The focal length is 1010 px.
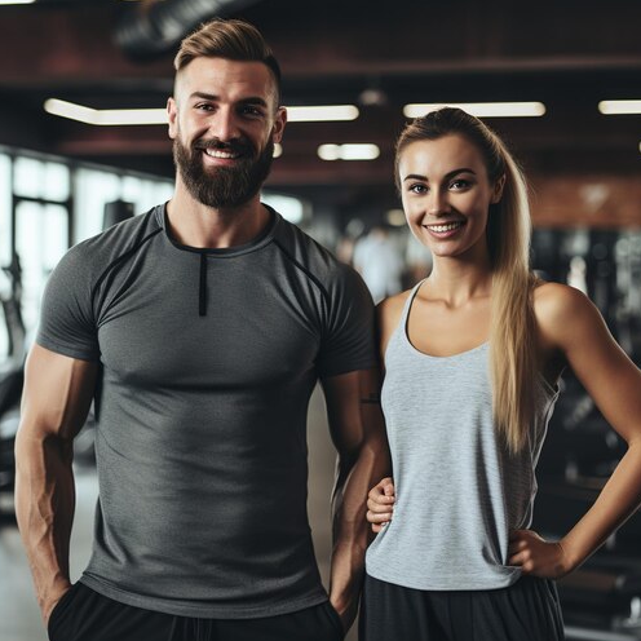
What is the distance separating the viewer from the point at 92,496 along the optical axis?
5242mm

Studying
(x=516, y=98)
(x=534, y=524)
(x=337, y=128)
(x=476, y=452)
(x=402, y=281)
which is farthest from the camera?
(x=402, y=281)

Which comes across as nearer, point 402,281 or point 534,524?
point 534,524

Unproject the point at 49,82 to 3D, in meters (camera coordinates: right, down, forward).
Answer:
(-1.83, -1.62, 6.88)

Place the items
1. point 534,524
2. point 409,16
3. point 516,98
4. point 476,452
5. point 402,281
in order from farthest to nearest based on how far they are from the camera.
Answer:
point 402,281 > point 516,98 > point 409,16 > point 534,524 > point 476,452

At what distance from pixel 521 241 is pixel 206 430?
0.53 meters

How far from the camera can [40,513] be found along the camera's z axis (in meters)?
1.49

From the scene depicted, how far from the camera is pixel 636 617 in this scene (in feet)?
10.6

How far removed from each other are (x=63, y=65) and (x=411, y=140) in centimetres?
557

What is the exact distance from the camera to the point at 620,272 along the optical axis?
12.7 meters

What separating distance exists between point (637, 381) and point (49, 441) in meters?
0.85

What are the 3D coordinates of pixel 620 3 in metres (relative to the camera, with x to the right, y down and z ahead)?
(1.72, -1.82, 5.85)

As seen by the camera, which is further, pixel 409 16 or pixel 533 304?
pixel 409 16

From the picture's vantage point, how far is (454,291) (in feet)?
4.87

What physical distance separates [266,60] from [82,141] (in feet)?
32.2

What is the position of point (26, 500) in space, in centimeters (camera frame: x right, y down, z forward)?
(-44, 27, 149)

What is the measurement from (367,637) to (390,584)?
0.09 m

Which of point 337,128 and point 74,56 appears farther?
point 337,128

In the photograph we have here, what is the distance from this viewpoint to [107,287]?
4.62 feet

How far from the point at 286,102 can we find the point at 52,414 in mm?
8685

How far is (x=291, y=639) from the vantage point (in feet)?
4.49

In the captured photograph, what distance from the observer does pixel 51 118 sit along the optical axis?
10.8 metres

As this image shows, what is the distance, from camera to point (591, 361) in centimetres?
139
